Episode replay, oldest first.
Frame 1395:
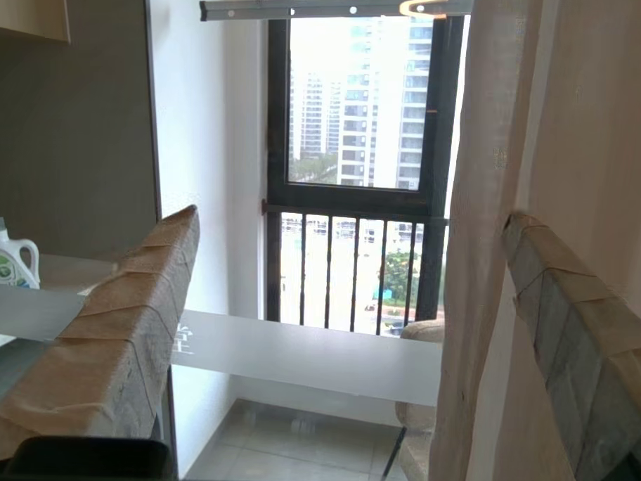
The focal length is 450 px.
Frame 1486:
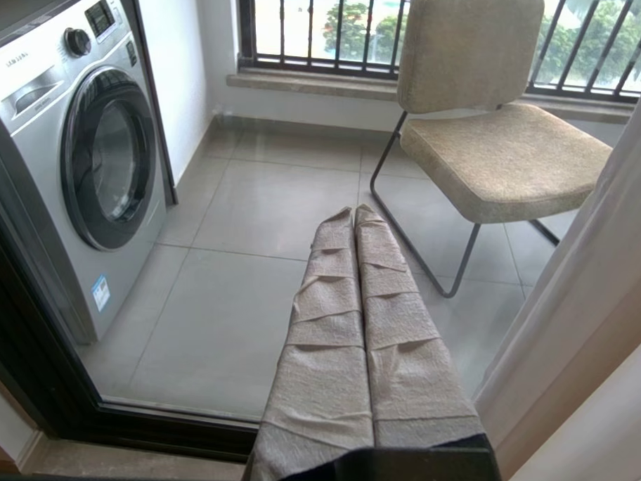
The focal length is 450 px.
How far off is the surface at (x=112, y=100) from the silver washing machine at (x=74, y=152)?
0.18 m

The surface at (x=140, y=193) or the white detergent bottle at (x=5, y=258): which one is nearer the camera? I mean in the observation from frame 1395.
the white detergent bottle at (x=5, y=258)

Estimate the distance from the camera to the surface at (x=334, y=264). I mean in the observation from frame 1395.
2.01 m

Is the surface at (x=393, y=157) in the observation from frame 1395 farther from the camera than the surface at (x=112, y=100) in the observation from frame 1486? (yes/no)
yes

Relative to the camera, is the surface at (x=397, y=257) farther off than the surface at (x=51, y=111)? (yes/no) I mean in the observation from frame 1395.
yes

